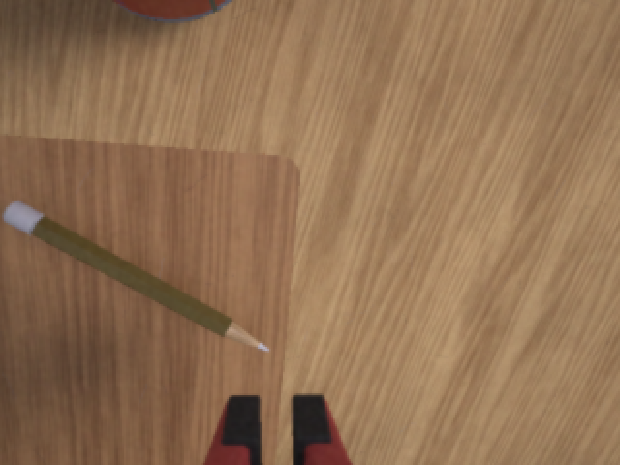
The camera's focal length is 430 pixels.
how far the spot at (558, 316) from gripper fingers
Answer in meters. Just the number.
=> 0.179
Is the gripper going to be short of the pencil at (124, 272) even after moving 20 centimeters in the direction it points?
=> No.
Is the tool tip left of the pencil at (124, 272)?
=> No.
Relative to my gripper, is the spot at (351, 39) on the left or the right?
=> right
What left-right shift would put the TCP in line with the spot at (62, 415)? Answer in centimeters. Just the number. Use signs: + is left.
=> 10.5
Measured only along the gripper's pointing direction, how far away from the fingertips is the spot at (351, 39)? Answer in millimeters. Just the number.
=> 107
